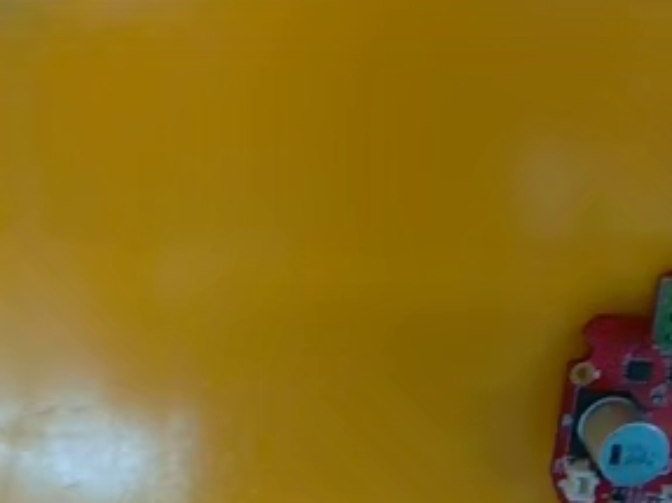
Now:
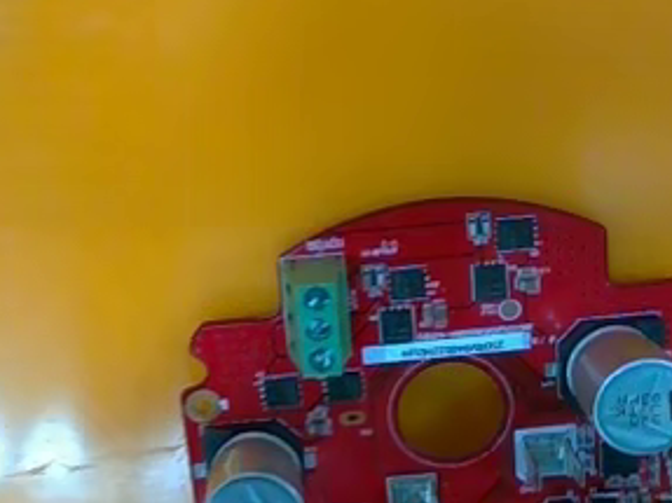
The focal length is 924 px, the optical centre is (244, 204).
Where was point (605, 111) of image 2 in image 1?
[449, 151]
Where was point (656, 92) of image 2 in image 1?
[485, 138]
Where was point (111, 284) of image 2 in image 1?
[98, 276]
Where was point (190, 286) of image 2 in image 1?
[156, 277]
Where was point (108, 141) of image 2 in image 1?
[95, 173]
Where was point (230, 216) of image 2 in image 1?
[184, 226]
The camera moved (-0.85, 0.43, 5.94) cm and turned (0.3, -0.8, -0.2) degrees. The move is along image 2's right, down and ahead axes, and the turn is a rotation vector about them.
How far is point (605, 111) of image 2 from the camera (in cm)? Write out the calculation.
In image 1: (449, 151)
Lens distortion: small
Without the rotation = (449, 151) rotated by (-0.3, 0.8, 0.2) degrees = (463, 156)
Disparity in x = 463 - 605 = -142 px
Pixels from centre = 463 - 244 = 219 px
Depth = (focal length * move right - pixels from centre * move ahead) / disparity = (924 * (-0.85) - 219 * 5.94) / (-142) = (-785.4 - 1300.86) / (-142) = -2086.26 / (-142) = 14.7 cm
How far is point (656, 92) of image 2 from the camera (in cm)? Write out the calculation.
In image 1: (485, 138)
Lens distortion: small
Without the rotation = (485, 138) rotated by (-0.3, 0.8, 0.2) degrees = (499, 143)
Disparity in x = 499 - 656 = -157 px
Pixels from centre = 499 - 244 = 255 px
Depth = (focal length * move right - pixels from centre * move ahead) / disparity = (924 * (-0.85) - 255 * 5.94) / (-157) = (-785.4 - 1514.7) / (-157) = -2300.1 / (-157) = 14.7 cm
